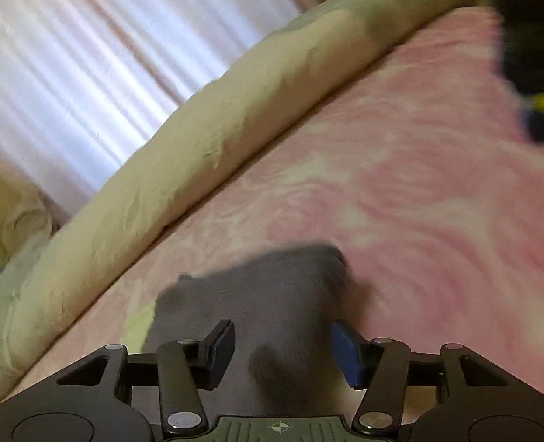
Comparing point (203, 193) and point (466, 304), the more distant object is point (203, 193).
Comparing point (377, 314) and point (110, 143), the more distant object is point (110, 143).
Comparing point (67, 69) and point (466, 86), the more distant object is point (67, 69).
